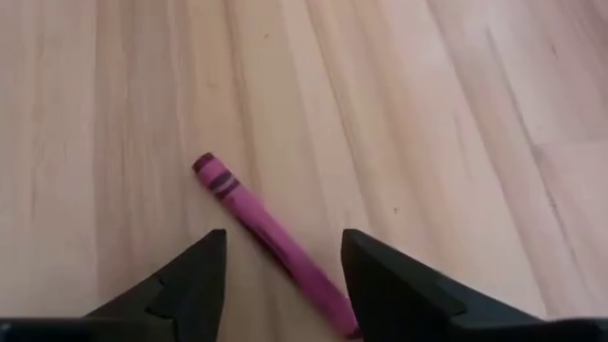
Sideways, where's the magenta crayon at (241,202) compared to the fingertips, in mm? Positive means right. -15
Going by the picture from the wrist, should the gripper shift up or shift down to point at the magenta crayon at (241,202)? up
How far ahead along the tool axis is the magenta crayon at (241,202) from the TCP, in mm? 7
